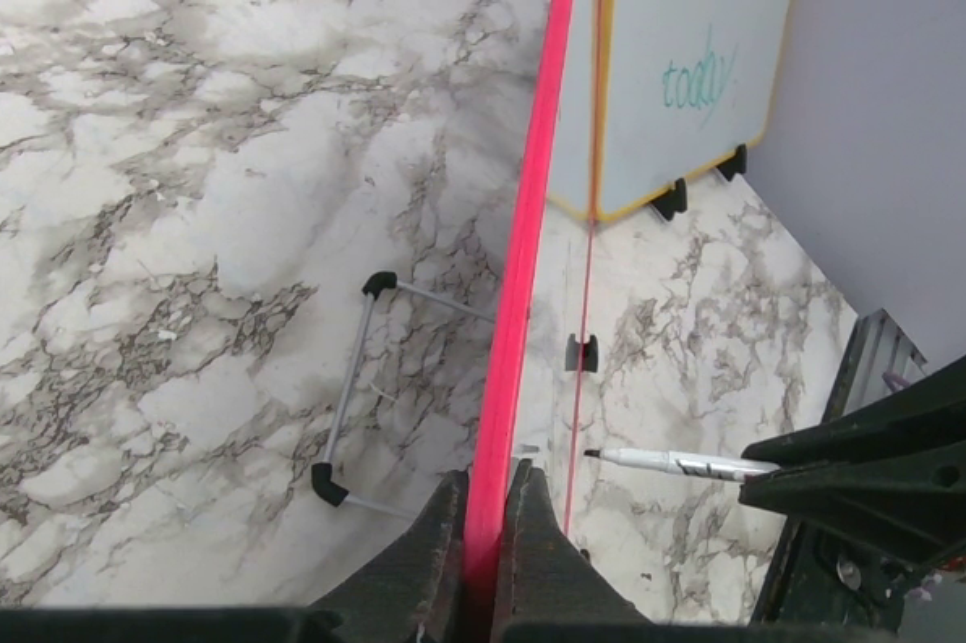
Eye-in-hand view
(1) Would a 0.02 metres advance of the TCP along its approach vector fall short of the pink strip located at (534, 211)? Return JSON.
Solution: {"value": true}
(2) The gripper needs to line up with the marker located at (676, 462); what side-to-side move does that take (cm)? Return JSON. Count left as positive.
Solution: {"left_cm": -7.3}
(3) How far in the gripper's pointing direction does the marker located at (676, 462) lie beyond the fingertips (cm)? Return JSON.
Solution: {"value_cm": 9.0}
